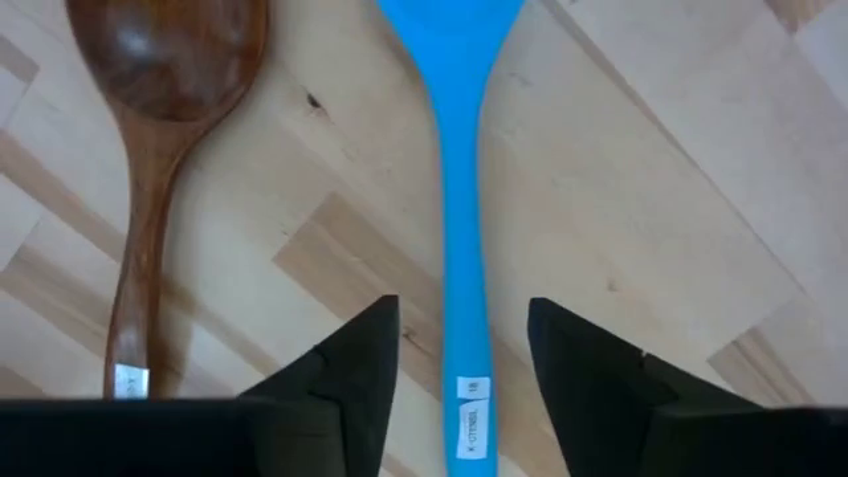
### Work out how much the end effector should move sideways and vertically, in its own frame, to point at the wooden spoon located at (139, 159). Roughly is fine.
left 11 cm / up 3 cm

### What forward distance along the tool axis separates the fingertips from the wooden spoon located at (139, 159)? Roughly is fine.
5 cm

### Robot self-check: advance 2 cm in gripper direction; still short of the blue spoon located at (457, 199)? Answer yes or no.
yes

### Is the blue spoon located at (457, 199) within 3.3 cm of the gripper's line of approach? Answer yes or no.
yes

